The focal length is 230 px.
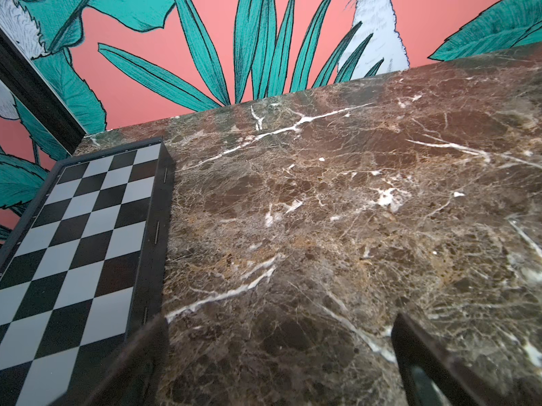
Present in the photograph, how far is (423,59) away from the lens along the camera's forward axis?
1.346 ft

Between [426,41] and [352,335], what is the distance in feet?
1.57

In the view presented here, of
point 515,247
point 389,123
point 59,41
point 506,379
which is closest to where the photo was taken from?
point 506,379

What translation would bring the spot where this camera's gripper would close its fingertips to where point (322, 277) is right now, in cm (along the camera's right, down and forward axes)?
(4.0, 0.8, 8.9)

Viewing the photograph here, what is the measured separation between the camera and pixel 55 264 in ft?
0.61

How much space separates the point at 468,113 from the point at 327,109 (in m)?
0.18

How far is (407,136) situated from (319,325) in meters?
0.23

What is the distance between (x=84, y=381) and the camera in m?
0.07

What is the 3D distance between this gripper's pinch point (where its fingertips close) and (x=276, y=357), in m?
0.08

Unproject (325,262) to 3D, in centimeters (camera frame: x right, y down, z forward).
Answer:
(4.6, 4.6, 19.1)

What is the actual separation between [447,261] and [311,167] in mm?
151

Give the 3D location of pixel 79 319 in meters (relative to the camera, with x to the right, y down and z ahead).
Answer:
(-0.124, 0.070, 0.154)

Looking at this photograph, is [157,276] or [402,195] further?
[402,195]

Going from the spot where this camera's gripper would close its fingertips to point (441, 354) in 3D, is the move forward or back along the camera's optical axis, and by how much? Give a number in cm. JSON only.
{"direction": "back", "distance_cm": 2.6}

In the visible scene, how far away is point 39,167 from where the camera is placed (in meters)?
0.36

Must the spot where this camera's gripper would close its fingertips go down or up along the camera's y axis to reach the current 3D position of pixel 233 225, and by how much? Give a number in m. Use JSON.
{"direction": "up", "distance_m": 0.027}

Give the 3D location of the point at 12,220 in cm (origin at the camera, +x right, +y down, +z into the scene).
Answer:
(-34.1, 2.2, 31.2)

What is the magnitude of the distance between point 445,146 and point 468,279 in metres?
0.15

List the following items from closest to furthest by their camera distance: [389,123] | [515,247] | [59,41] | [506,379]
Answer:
[506,379]
[515,247]
[389,123]
[59,41]

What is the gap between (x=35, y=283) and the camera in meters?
0.18

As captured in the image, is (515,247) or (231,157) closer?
(515,247)

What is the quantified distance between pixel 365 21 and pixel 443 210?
0.32 meters

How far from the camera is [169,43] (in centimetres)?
34.2

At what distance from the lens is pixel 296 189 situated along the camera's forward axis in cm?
24.7

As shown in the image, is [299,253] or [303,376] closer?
[303,376]

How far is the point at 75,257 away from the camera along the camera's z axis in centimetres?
18.6

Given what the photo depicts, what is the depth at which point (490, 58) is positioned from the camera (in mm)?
359
